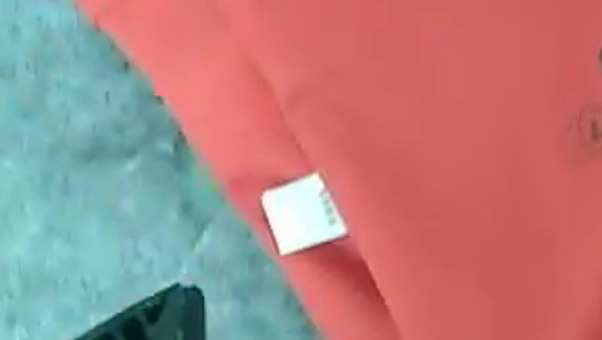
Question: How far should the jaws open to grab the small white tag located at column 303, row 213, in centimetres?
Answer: I'd put it at 1.5 cm.

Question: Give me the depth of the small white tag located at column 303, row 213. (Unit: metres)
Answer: 0.209 m, roughly.

